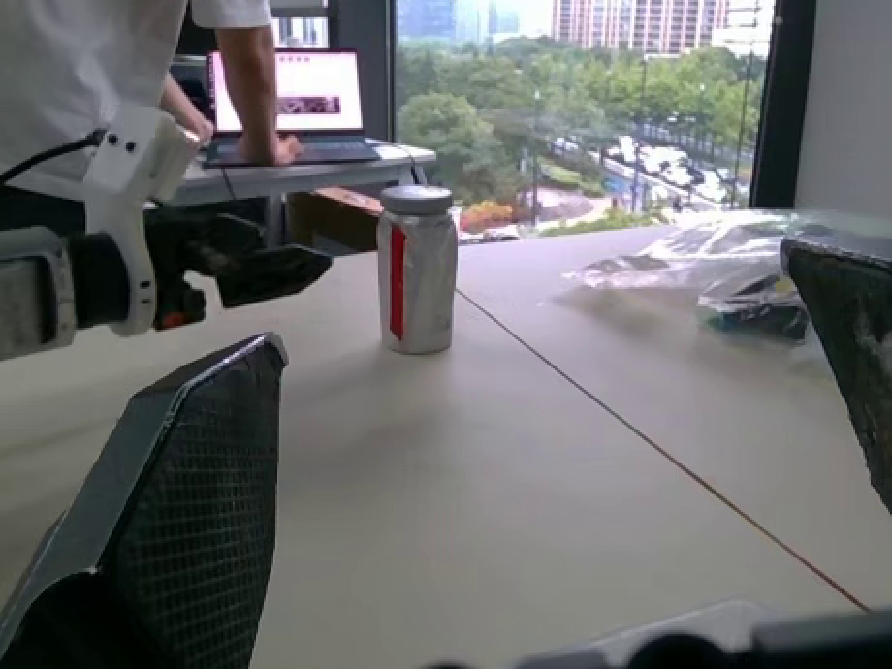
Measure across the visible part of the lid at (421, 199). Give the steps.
True size ≈ 4.8 cm
Edges: (381, 199), (452, 199)
Size in the image = 452 − 381 = 71 px
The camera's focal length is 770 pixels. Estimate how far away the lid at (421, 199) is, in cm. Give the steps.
Distance = focal length × true size / size in the image = 770 × 4.8 / 71 = 52.1 cm
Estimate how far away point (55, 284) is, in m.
0.34
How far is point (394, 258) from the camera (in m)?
0.51
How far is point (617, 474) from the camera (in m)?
0.39
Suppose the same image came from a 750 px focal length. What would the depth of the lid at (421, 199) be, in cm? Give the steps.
Distance = focal length × true size / size in the image = 750 × 4.8 / 71 = 50.7 cm
